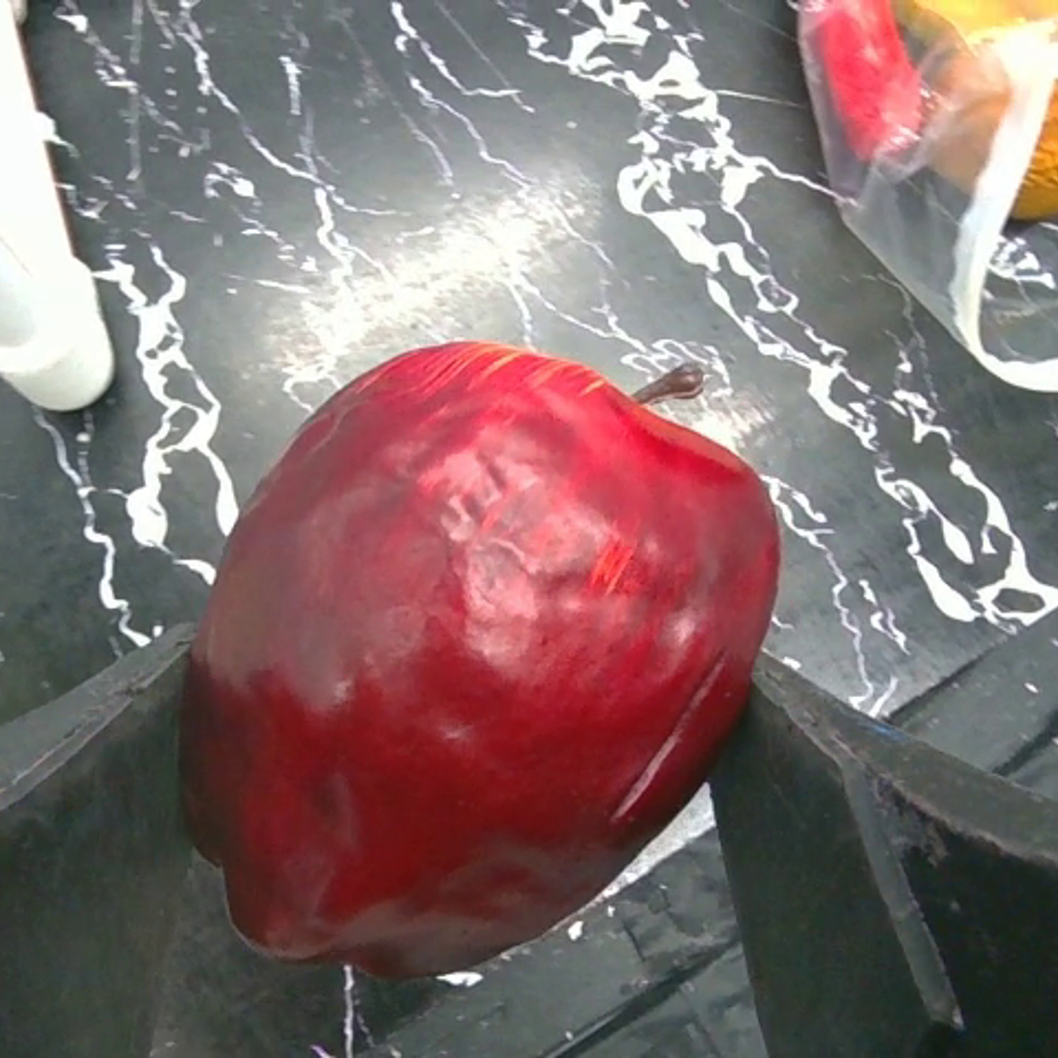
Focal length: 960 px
With image rows numbered from the top starting at zero, is the row number of the red chili @ x=876, y=89 smaller than that of the dark red apple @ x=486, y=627? Answer: Yes.
Mirror this picture across its vertical midline: is the red chili @ x=876, y=89 now left or right of centre? Answer: Left.
Reading the picture like a line of English text, which of the dark red apple or the red chili @ x=876, y=89 would you reach first? Answer: The dark red apple.
Trimming the image upward from its lower edge, which of the red chili @ x=876, y=89 or the dark red apple is the last to be trimmed off? Answer: The red chili.
